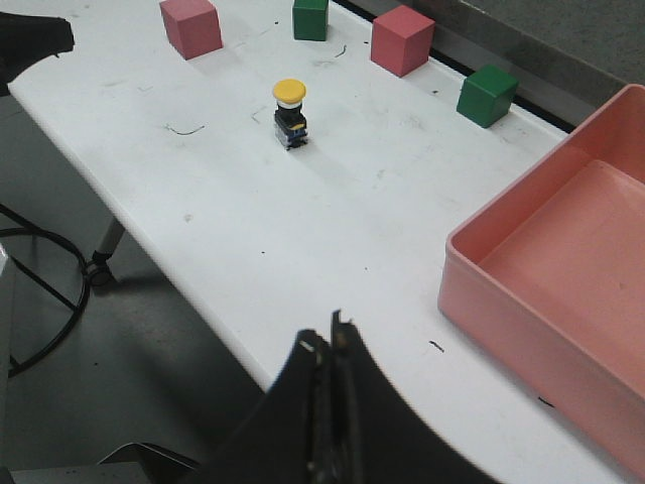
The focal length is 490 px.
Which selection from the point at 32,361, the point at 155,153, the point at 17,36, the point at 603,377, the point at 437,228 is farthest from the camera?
the point at 32,361

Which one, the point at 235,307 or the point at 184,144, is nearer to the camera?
the point at 235,307

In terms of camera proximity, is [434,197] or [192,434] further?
[192,434]

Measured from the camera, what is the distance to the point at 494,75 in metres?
0.61

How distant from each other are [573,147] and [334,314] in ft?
0.95

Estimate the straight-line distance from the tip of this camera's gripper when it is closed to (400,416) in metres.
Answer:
0.04

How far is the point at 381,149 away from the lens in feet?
1.98

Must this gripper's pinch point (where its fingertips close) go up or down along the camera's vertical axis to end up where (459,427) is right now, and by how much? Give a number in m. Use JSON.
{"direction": "down", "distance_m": 0.127}

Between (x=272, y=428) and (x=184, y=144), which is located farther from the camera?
(x=184, y=144)

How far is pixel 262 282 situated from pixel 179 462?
27.40 inches

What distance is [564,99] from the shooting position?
1.968 feet

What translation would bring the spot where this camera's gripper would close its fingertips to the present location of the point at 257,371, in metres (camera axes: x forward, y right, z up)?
(0.317, -0.057, -0.091)

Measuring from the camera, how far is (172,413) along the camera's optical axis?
113.8 cm

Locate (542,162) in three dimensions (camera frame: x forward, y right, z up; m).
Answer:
(0.448, 0.200, 0.060)

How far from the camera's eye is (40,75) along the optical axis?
26.78 inches

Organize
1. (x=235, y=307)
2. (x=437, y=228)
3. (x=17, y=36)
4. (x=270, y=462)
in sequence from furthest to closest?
(x=437, y=228) > (x=235, y=307) > (x=17, y=36) > (x=270, y=462)

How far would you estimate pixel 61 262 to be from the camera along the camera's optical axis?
1389 millimetres

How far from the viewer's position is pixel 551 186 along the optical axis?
0.52 metres

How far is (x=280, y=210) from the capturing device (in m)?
0.54

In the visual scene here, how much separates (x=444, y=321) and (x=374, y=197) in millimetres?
164

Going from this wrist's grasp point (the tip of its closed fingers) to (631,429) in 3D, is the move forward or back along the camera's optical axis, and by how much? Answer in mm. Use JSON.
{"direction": "forward", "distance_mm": 230}

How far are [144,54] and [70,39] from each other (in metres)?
0.32

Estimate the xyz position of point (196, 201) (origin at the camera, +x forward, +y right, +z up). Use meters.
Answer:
(0.549, -0.136, 0.032)

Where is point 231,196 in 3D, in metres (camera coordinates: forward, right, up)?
(0.554, -0.099, 0.038)

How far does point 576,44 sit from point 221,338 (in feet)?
1.68

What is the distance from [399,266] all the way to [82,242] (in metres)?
1.19

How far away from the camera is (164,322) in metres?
1.28
